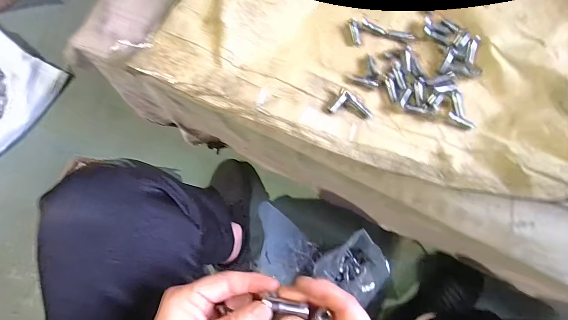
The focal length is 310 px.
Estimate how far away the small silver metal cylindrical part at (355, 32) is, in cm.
44.4
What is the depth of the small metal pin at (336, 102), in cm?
40.9
